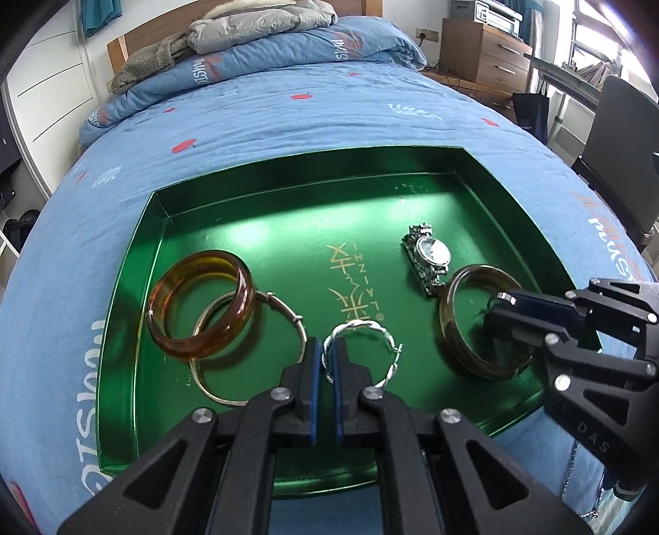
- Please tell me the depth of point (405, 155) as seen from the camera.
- About 20.3 cm
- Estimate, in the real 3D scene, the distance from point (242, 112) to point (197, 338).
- About 43.3 cm
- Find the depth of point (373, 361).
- About 12.7 cm
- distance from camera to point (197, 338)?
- About 11.6 cm
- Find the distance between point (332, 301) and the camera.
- About 14.8 cm
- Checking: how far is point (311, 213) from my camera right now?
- About 19.2 cm
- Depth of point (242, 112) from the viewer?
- About 37.6 cm
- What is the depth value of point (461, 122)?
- About 34.3 cm
